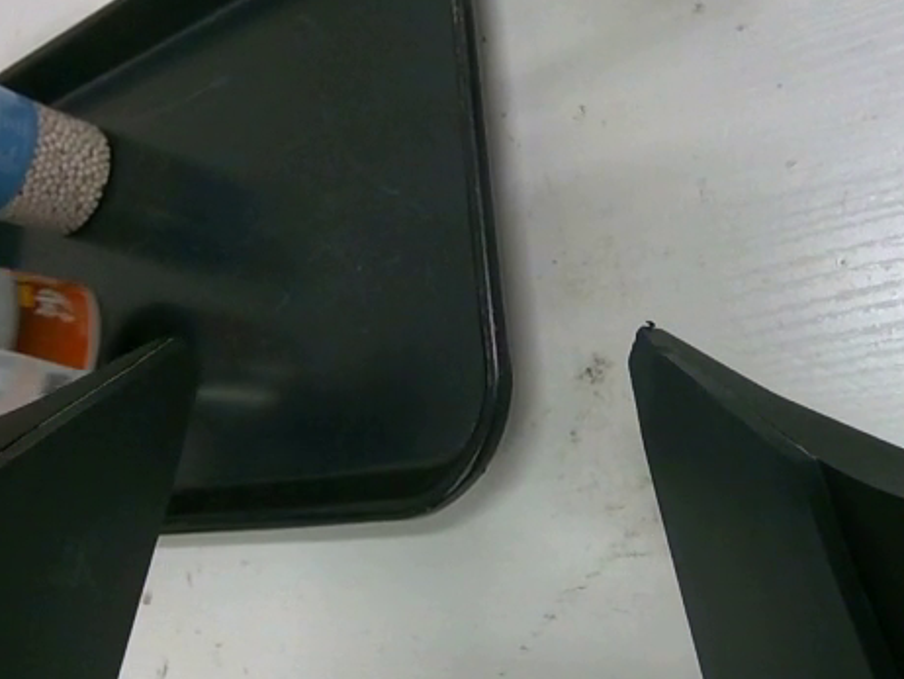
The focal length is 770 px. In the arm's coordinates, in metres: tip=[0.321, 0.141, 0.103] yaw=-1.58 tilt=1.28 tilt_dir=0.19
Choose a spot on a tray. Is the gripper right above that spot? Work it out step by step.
Tray: pixel (296, 216)
Where the gripper would land: (587, 401)
Offset right in the picture ≈ -0.109 m
Offset up in the picture ≈ 0.080 m
Picture right, in the arm's axes = (cos(yaw), sin(yaw)) = (cos(-1.58), sin(-1.58)) = (-0.009, -1.000)
Picture up, in the arm's axes = (-sin(yaw), cos(yaw)) = (1.000, -0.009)
Move = offset right × picture right + offset up × picture up = -0.109 × (-0.009, -1.000) + 0.080 × (1.000, -0.009) = (0.081, 0.108) m
Goal = tip + move = (0.321, 0.141) + (0.081, 0.108) = (0.402, 0.249) m
Length of the move = √(0.081² + 0.108²) = 0.135 m
Lined up (within 0.02 m)? 0.135 ≥ 0.02, so no
